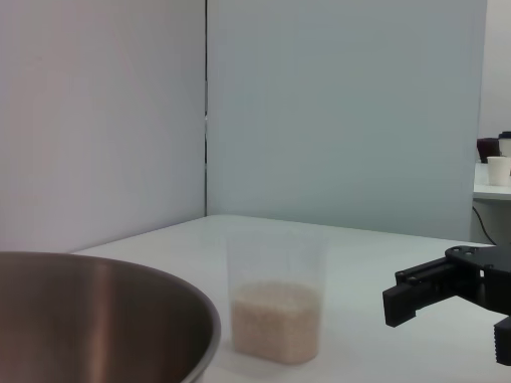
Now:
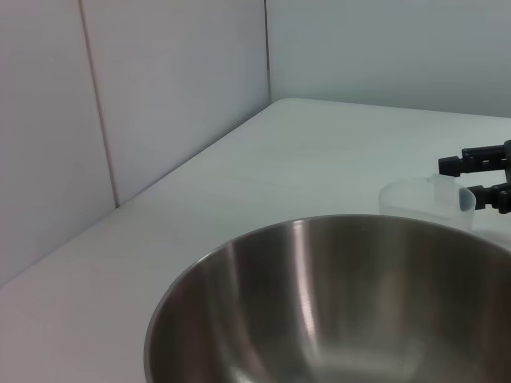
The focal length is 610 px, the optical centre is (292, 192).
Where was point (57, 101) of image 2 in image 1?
out of view
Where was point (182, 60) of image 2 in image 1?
[94, 146]
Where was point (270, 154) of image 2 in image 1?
[177, 249]
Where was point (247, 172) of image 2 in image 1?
[142, 259]
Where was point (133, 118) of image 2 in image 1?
[21, 186]
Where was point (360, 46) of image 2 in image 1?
[295, 166]
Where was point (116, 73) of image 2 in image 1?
[7, 136]
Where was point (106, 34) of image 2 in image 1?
[1, 94]
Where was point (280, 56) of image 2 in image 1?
[218, 174]
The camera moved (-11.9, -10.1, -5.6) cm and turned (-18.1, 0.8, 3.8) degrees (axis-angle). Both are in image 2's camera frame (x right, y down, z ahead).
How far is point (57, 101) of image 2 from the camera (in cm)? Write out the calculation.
In image 1: out of view, so can't triangulate
Depth ≈ 53.4 cm
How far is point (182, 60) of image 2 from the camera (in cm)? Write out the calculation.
In image 1: (94, 146)
Lens distortion: small
With the camera's turn undone = (94, 146) rotated by (18.1, -0.8, -3.8) degrees = (60, -45)
Shift in x = 60 − 182 = -122 px
Pixels from centre = 60 − 292 = -232 px
Depth = (focal length × move right − pixels from centre × move ahead) ÷ shift = (610 × (-11.9) − (-232) × (-5.6)) ÷ (-122) = (-7259 − 1299.2) ÷ (-122) = -8558.2 ÷ (-122) = 70.1 cm
